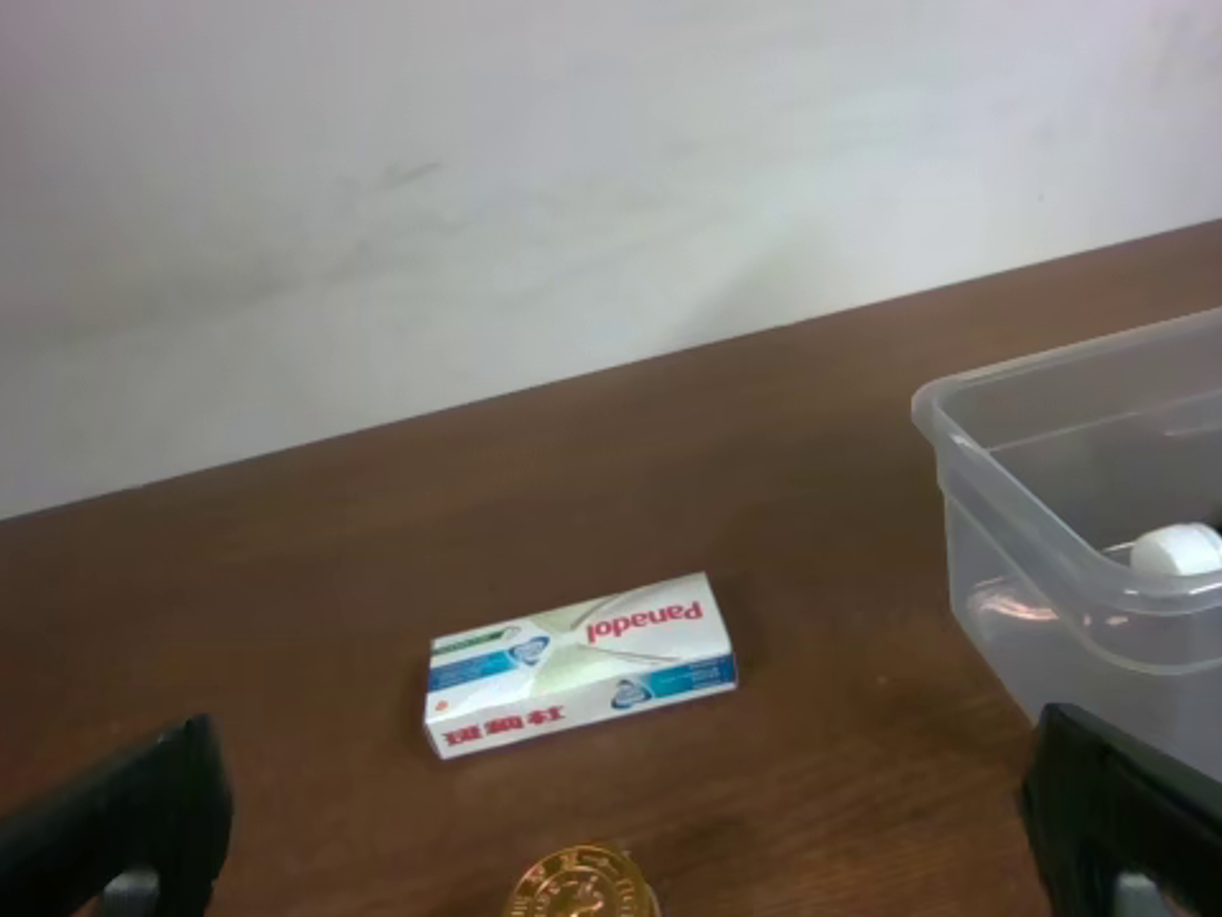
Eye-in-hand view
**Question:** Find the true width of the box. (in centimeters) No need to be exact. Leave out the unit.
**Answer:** 5

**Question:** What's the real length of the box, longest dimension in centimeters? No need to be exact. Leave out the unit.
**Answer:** 12

